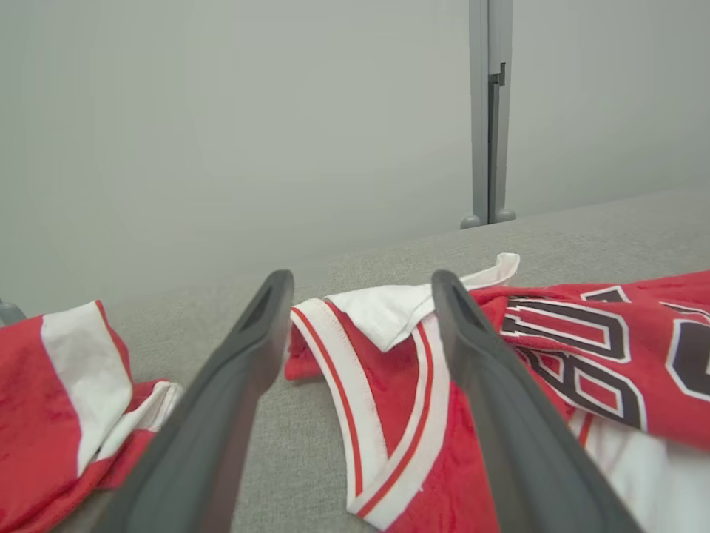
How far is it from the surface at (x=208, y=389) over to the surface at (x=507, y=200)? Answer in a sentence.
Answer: The surface at (x=507, y=200) lies at a distance from the surface at (x=208, y=389) of about 71.3 cm.
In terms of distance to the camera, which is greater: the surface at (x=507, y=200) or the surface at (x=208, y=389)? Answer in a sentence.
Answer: Between the surface at (x=507, y=200) and the surface at (x=208, y=389), the more distant from the lens is the surface at (x=507, y=200).
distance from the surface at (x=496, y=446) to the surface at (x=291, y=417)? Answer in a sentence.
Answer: The Euclidean distance from the surface at (x=496, y=446) to the surface at (x=291, y=417) measures 18.2 cm.
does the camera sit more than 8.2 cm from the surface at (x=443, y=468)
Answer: yes
